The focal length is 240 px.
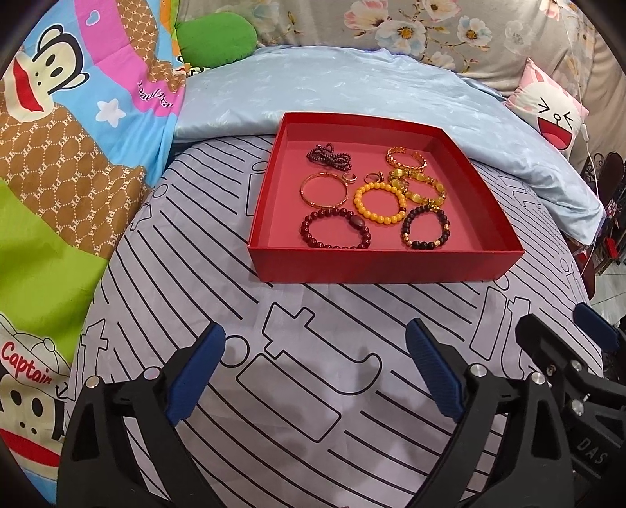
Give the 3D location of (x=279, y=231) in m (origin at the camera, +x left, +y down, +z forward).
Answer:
(0.032, -0.022, 0.229)

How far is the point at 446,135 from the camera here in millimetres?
283

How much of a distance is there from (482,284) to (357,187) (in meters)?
0.18

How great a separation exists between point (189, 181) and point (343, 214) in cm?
20.7

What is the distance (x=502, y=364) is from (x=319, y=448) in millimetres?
172

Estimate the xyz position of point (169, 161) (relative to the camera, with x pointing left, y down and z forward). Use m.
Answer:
(0.236, -0.153, 0.326)

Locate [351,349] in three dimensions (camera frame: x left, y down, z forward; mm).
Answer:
(-29, 71, 167)

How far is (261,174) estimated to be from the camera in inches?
11.19

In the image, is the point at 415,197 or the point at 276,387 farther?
the point at 415,197

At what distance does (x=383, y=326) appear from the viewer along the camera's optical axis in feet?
0.58

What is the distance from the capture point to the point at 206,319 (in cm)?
17.8

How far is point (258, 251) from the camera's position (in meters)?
0.16

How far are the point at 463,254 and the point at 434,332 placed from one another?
6.8cm

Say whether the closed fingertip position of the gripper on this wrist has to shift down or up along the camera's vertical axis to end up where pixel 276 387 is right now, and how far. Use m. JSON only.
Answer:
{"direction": "down", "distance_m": 0.060}

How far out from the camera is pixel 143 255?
0.21m

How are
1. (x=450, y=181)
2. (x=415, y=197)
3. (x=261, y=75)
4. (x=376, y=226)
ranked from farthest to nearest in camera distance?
(x=261, y=75)
(x=450, y=181)
(x=415, y=197)
(x=376, y=226)

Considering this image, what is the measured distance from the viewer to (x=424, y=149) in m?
0.33

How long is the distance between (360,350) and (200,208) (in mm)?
221

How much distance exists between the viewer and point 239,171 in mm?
290

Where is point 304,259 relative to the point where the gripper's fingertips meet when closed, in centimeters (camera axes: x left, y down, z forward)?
(0.6, -3.1, 3.5)

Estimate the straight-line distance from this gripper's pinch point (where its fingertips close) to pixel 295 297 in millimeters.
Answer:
62

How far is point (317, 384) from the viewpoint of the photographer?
153 millimetres

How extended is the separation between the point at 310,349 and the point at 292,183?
0.19 metres

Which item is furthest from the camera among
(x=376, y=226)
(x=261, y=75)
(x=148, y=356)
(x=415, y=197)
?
(x=261, y=75)

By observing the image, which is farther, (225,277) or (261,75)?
(261,75)

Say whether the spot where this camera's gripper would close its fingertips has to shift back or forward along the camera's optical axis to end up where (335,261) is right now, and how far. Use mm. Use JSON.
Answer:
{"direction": "forward", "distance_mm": 36}

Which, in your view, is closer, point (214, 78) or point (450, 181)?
point (450, 181)
